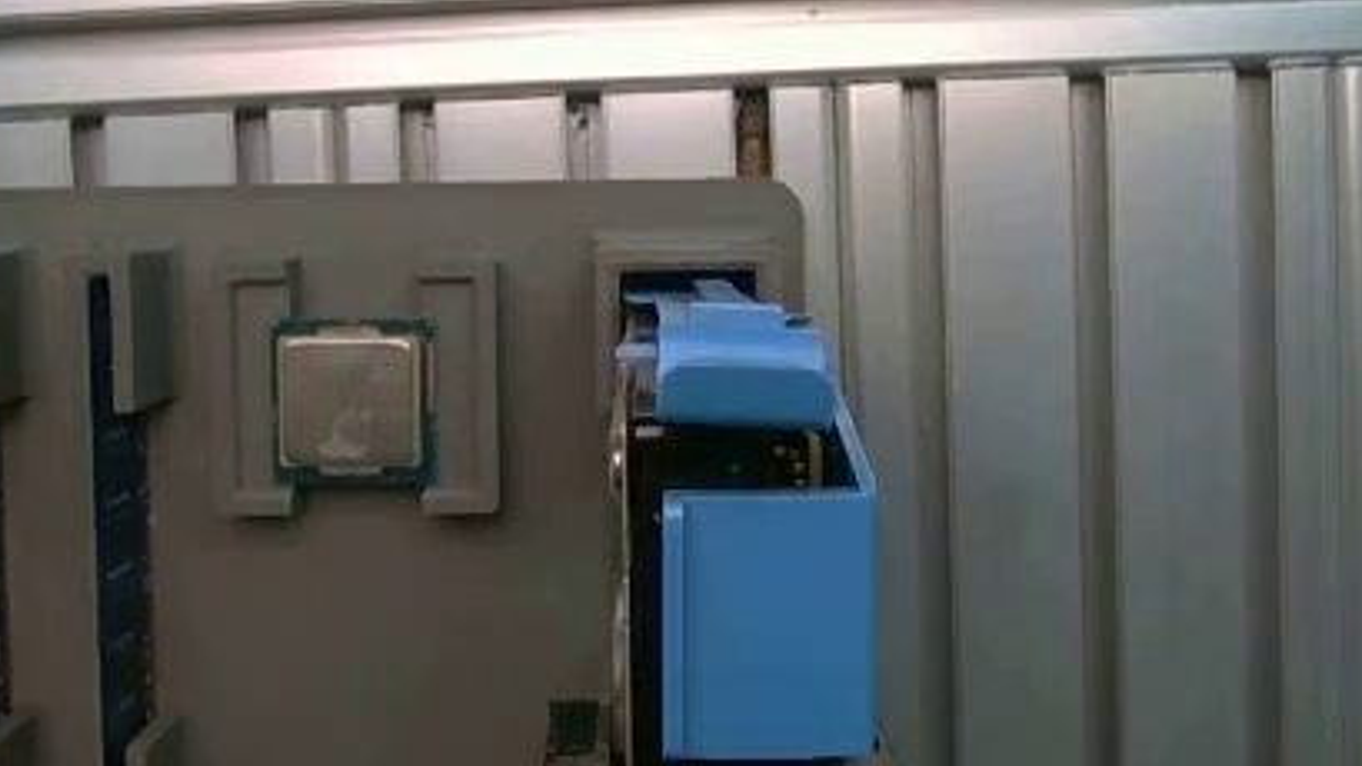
Looking at the processor chip located at (351, 404), how wide is it? Tell me briefly. It measures about 4 cm.
Need the closer of the grey holder tray located at (421, 671) and the disk located at (764, 554) to the camera. Tell me briefly. The nearer one is the disk.
What distance separates the ribbed metal bench located at (1253, 437) from the camera? Tell me briefly. Maybe 32 cm.
